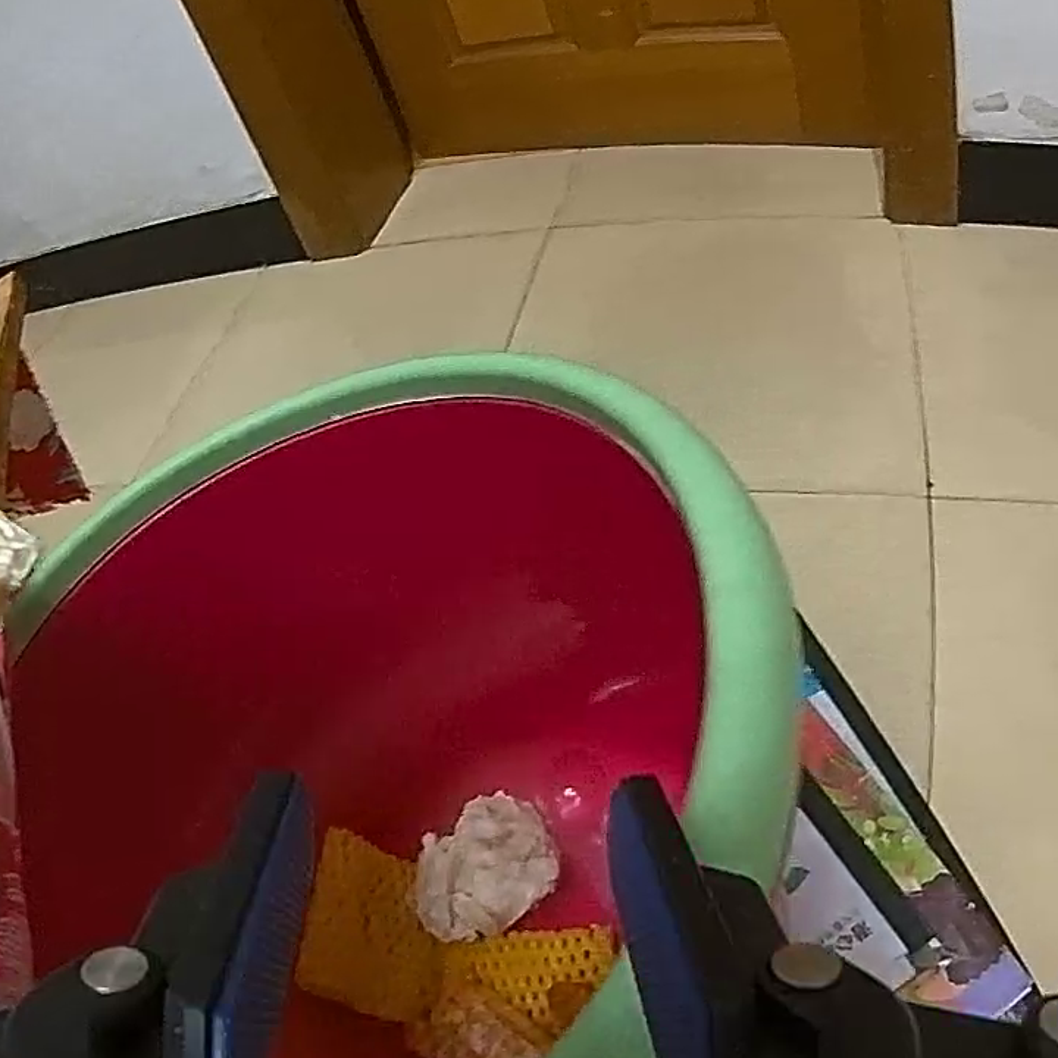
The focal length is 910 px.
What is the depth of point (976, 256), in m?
0.959
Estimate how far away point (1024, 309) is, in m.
0.885
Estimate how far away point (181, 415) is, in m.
1.265
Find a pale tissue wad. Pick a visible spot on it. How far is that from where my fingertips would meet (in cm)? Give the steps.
Where the fingertips would meet: pixel (468, 816), depth ≈ 12.9 cm
Pale tissue wad: pixel (488, 864), depth ≈ 38.4 cm
Forward = object depth - fingertip depth = 38.4 - 12.9 = 25.5 cm
Right of the fingertips ≈ 1.1 cm
Down from the fingertips ≈ 9.5 cm
Distance = √(forward² + right² + down²) = √(25.5² + 1.1² + 9.5²) = 27.2 cm
